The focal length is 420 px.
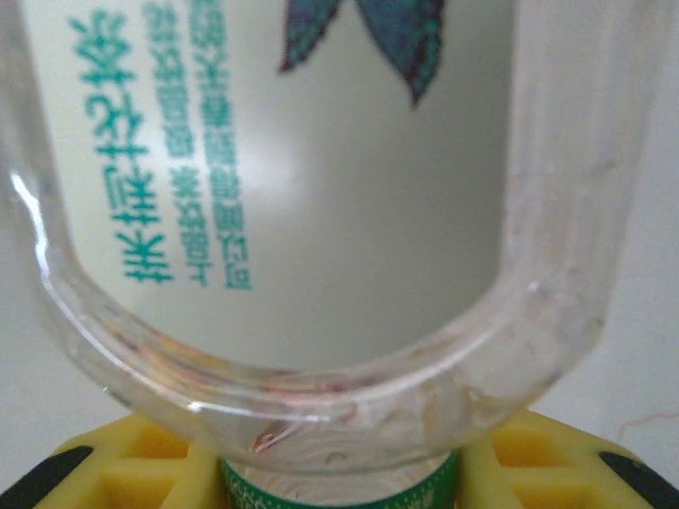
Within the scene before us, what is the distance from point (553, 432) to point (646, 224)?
265 millimetres

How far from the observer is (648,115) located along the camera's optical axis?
282 millimetres

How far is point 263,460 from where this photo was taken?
0.04 meters

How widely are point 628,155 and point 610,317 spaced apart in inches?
4.37

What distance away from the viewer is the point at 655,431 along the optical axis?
0.807ft

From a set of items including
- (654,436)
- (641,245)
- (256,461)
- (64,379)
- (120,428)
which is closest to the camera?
(256,461)

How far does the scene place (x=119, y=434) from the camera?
6.8 cm

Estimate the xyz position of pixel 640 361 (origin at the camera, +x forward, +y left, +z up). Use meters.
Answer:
(0.254, -0.187, -0.066)

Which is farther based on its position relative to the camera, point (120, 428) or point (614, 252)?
point (614, 252)

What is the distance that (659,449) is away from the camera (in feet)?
0.80

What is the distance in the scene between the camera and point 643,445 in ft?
0.81

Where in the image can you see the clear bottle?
[318, 212]

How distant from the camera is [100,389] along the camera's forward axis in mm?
315

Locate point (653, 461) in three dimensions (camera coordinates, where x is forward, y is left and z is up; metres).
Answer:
(0.243, -0.186, -0.122)

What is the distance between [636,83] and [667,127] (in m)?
0.04

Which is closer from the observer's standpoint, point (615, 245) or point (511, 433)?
point (511, 433)

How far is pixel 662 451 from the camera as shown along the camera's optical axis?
0.798ft

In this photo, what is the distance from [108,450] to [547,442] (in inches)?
2.75
